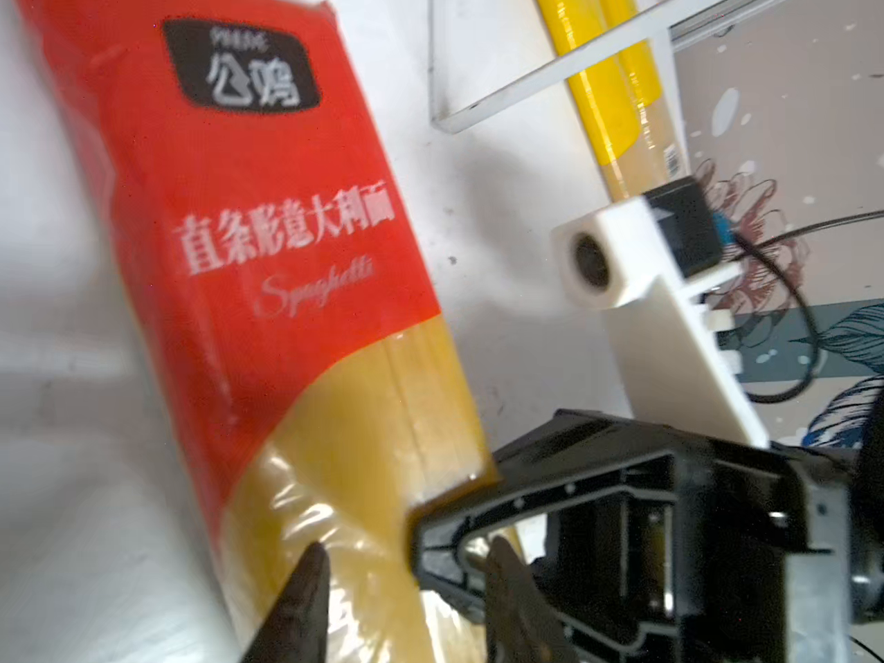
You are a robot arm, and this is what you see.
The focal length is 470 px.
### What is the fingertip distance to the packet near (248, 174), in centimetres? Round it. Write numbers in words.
nine centimetres

